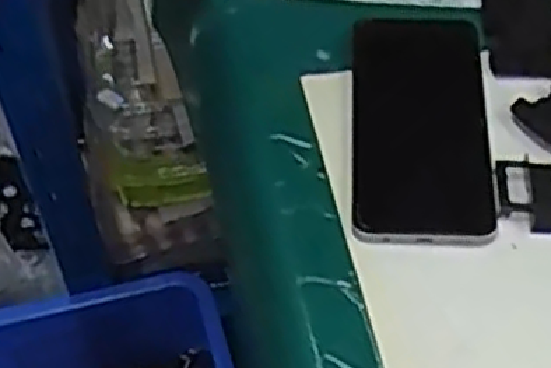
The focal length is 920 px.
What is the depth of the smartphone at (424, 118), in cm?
51.0
